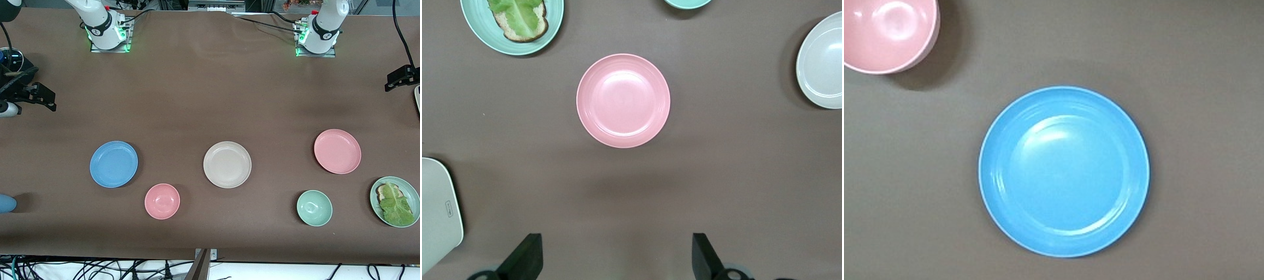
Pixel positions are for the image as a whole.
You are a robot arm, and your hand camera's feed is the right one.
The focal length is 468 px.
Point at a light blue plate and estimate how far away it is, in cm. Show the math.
Location: (1065, 171)
Opposite edges: (977, 171), (1150, 171)
Size in the image = 1150 - 977 = 173 px
True size ≈ 20.2 cm
Depth = focal length * true size / size in the image = 468 * 20.2 / 173 = 54.6 cm
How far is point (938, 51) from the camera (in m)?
0.554
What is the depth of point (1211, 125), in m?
0.558
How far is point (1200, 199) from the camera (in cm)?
56.7
